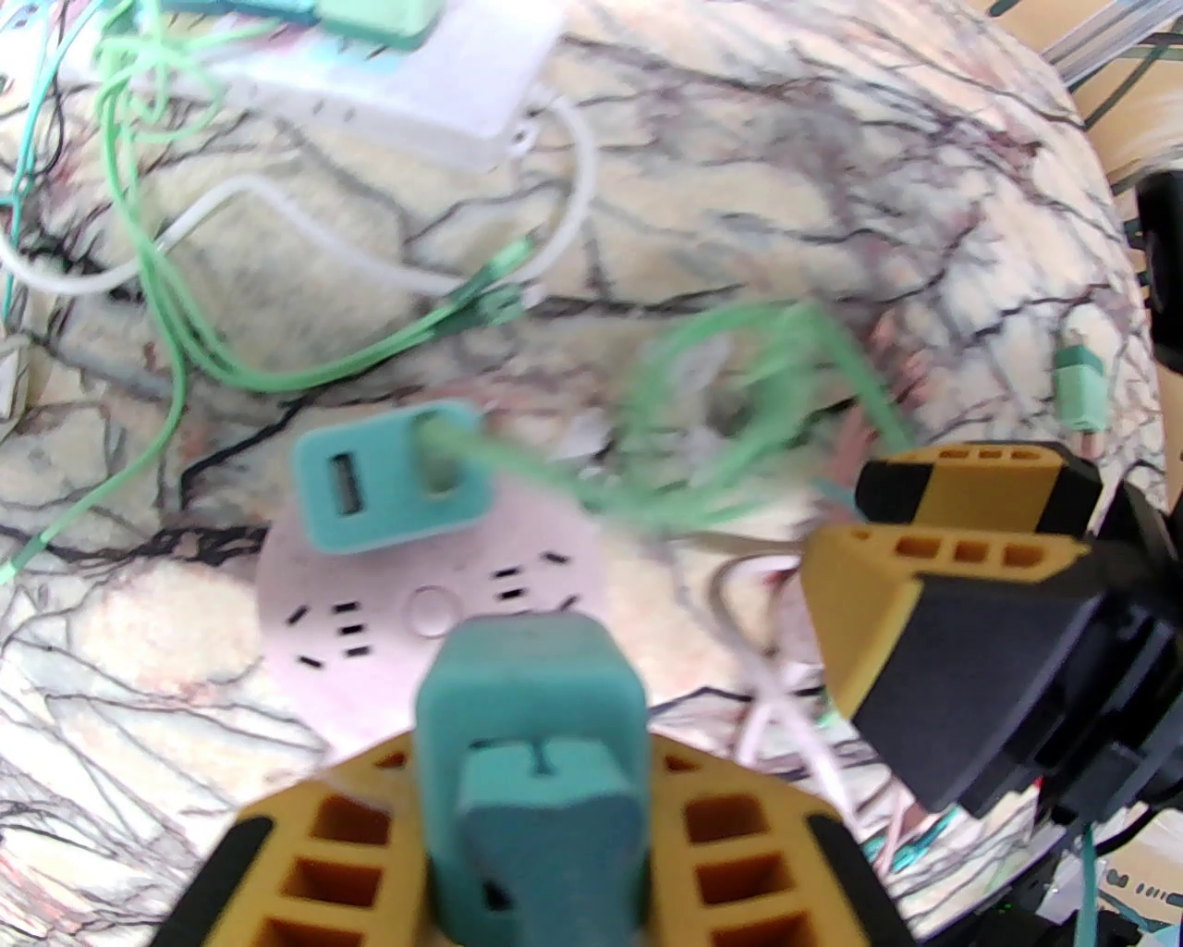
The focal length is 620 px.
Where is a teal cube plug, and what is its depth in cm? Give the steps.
Pixel: (371, 488)
Edge pixels: (299, 499), (468, 460)
Size in the image = √((468 − 299)² + (499 − 460)²) = 173 px
Real size ≈ 3.5 cm
Depth = focal length × real size / size in the image = 620 × 3.5 / 173 = 12.5 cm
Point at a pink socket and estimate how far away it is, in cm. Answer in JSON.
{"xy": [355, 629], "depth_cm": 15.9}
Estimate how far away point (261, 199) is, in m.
0.19
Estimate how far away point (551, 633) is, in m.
0.08
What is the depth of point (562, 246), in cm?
20.2
